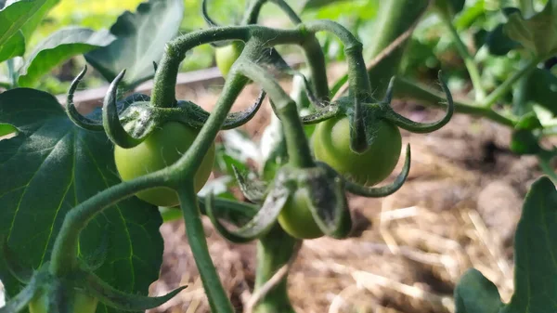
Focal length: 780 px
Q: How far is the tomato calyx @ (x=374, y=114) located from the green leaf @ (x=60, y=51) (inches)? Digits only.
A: 3.5
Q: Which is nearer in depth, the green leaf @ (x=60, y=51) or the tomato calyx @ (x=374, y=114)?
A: tomato calyx
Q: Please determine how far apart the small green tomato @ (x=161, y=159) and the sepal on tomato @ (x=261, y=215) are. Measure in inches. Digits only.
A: 1.1
